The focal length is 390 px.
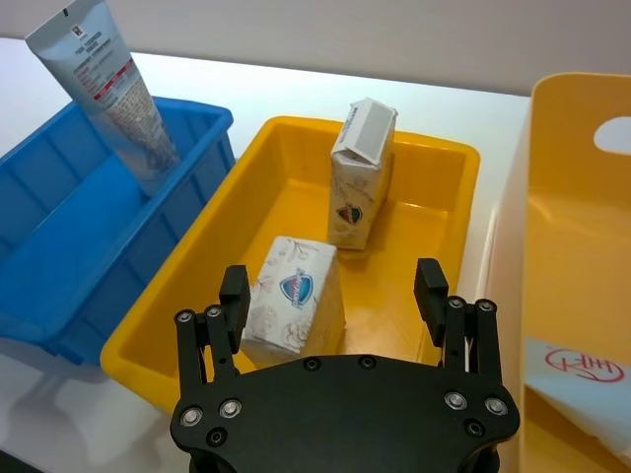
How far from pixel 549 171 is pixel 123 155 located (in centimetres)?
36.1

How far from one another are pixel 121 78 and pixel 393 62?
0.321 m

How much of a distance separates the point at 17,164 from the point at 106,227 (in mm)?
93

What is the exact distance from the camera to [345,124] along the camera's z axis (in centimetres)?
26.5

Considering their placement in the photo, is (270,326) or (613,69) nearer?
(270,326)

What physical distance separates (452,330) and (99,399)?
0.252 meters

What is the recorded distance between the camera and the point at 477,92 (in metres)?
0.458

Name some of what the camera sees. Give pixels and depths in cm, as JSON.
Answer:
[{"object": "pale blue tube", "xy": [108, 80], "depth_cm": 25.9}, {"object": "back carton", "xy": [362, 177], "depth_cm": 25.1}]

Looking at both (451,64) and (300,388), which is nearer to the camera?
(300,388)

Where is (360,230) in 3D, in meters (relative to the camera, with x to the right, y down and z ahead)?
(0.033, -0.004, 0.298)

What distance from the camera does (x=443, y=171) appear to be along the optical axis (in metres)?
0.311

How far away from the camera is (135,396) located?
0.886ft

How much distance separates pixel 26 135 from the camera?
0.473 metres

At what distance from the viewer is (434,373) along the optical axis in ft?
0.373

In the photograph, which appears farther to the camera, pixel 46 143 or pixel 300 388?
pixel 46 143

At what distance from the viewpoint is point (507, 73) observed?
43.6 cm

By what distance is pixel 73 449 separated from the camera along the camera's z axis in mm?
253

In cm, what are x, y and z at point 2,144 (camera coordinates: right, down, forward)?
(-38.1, -11.0, 46.4)
